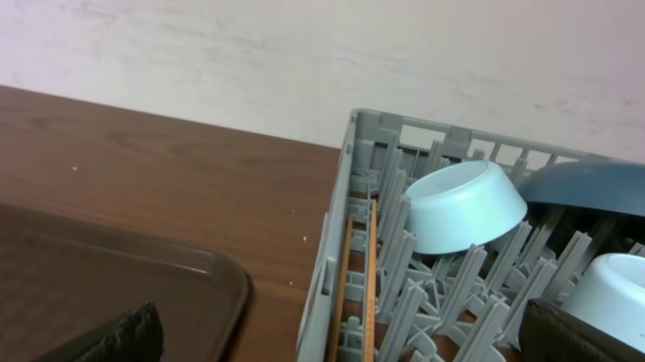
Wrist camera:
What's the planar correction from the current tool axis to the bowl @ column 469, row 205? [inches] Shift 4.5 inches right and 2.5 inches down.
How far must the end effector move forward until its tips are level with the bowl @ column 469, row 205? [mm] Roughly 211 millimeters ahead of the tips.
